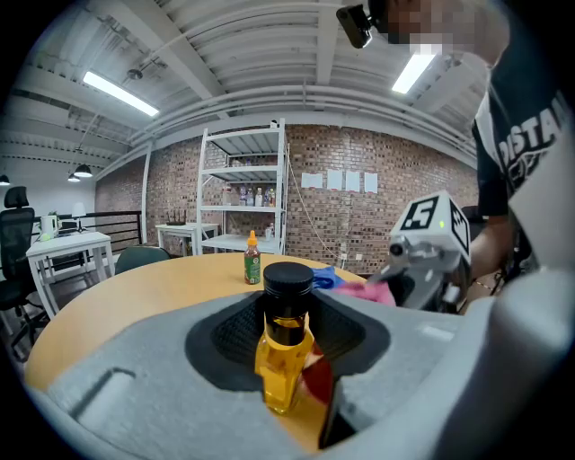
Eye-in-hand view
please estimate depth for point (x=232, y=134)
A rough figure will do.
1.3 m
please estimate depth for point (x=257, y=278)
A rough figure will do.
0.4 m
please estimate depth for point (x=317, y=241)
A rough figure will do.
2.0 m
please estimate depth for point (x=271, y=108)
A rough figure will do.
1.8 m
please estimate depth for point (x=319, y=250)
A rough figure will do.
2.0 m
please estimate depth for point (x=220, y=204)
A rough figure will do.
2.1 m
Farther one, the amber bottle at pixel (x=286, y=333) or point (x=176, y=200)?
point (x=176, y=200)
